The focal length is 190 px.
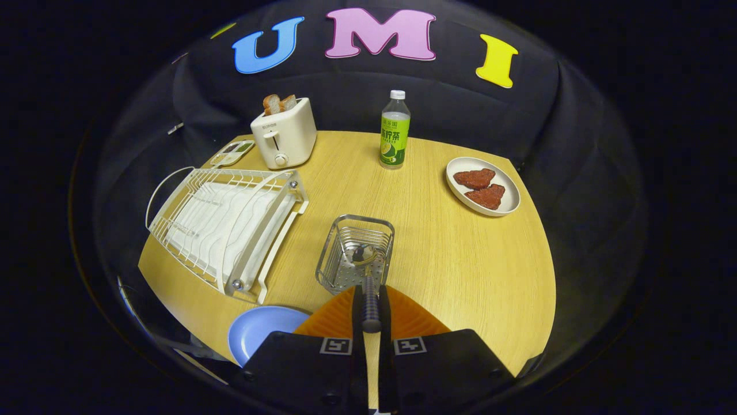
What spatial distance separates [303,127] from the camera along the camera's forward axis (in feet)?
1.293

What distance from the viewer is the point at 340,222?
239mm

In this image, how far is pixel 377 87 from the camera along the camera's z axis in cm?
48.2

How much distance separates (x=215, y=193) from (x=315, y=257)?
0.379 m

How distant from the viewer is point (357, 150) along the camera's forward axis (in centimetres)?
48.7

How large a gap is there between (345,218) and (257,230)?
130mm

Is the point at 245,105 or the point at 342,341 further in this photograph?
the point at 245,105

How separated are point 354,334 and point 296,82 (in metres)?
0.756

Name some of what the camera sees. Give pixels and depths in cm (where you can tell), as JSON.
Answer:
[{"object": "metal mesh basket", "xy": [356, 253]}, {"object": "spoon", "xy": [370, 288]}, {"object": "blue plate", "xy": [259, 334], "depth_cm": 18.8}, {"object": "green-labelled bottle", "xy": [395, 131], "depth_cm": 34.8}, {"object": "white toaster", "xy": [284, 137], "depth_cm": 35.5}, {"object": "white wire dish rack", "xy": [227, 222]}]

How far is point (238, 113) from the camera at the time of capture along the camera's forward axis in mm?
549

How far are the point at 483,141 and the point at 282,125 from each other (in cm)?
69.6

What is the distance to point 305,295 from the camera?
0.807 ft

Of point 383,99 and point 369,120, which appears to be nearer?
point 383,99

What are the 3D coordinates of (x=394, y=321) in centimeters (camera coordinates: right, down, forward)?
(1.2, 6.8, 8.9)

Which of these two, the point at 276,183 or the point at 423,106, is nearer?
the point at 276,183

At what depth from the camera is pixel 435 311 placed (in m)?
0.229

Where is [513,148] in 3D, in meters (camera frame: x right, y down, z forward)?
(0.607, -0.331, 0.599)

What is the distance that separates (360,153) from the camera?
47.9 cm
